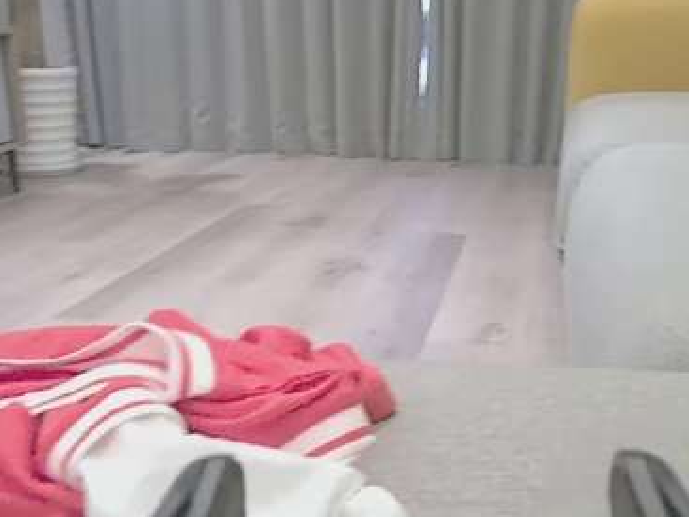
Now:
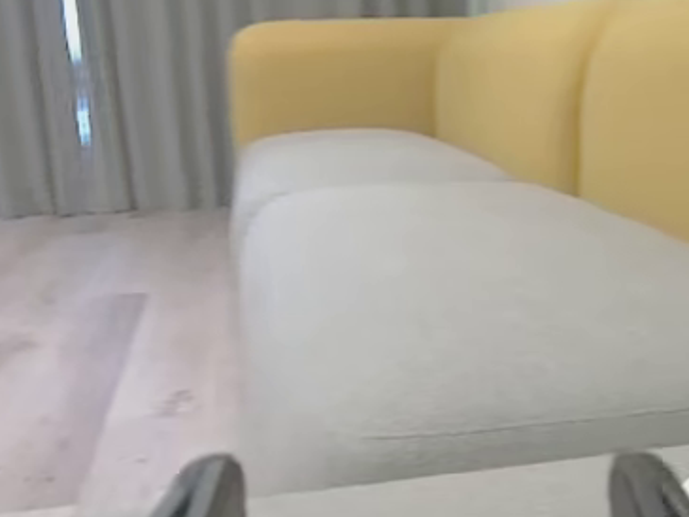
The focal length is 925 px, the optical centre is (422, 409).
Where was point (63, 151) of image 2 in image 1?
[401, 99]
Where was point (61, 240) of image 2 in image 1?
[390, 180]
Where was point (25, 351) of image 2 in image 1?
[358, 271]
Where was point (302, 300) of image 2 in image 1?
[652, 232]
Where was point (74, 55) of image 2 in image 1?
[424, 8]
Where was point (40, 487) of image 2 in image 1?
hidden
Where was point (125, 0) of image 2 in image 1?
out of view
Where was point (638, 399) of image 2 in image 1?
out of view
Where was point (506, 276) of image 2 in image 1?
out of view
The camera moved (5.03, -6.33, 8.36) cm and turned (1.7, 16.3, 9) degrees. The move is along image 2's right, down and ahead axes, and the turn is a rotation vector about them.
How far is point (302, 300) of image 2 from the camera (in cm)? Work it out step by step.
In image 1: (652, 232)
Lens distortion: small
Corrected for the turn = (652, 232) rotated by (-1.7, -16.3, -9) degrees = (358, 252)
Shift in x = 358 - 302 = 56 px
Pixels from centre = 358 - 422 = -64 px
Depth = (focal length × move right - pixels from centre × move ahead) / shift = (925 × 5.03 - (-64) × 8.36) / 56 = (4652.75 - (-535.04)) / 56 = 5187.79 / 56 = 92.6 cm
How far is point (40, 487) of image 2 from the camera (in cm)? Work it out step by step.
In image 1: hidden, so can't triangulate
Depth ≈ 132.2 cm
